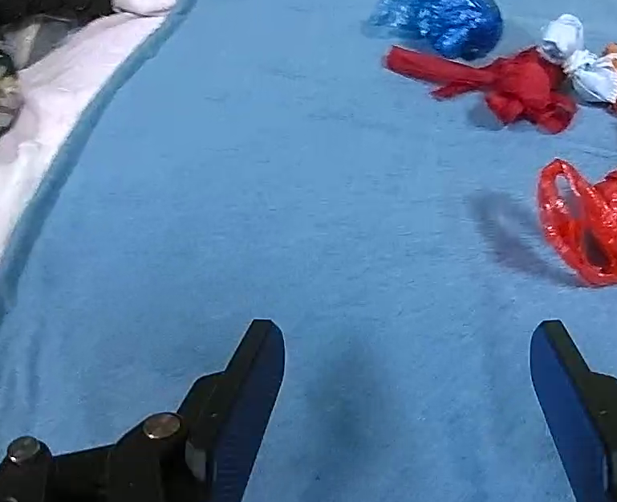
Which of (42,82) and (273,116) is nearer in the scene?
(273,116)

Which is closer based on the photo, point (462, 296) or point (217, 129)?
point (462, 296)

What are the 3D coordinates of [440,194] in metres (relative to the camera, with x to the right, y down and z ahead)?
(0.082, -0.035, 0.297)

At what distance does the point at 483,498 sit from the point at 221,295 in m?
0.170

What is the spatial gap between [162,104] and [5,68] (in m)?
0.238

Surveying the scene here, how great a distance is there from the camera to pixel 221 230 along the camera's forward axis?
0.299 metres

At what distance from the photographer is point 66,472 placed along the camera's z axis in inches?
2.99

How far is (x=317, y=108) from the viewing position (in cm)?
36.6

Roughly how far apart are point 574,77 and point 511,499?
0.301 meters

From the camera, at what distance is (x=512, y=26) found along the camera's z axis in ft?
1.397

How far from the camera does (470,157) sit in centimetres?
31.5

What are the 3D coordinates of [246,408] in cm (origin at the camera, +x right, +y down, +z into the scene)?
(-1.3, 3.1, 9.4)

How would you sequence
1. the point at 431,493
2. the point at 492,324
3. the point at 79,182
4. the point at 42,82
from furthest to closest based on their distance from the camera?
the point at 42,82
the point at 79,182
the point at 492,324
the point at 431,493

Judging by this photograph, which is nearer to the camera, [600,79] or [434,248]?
[434,248]

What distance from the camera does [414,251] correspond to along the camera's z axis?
273 mm

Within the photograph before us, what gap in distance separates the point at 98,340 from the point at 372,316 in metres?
0.156

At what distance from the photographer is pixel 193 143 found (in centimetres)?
35.5

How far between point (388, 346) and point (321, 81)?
240mm

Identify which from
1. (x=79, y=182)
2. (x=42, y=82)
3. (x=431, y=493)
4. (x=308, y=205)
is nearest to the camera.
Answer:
(x=431, y=493)

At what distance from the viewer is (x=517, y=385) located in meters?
0.216

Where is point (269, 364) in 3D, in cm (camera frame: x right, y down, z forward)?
(-0.9, 2.6, 11.2)

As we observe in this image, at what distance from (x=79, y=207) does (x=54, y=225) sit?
23 millimetres

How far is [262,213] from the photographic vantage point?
30.5cm
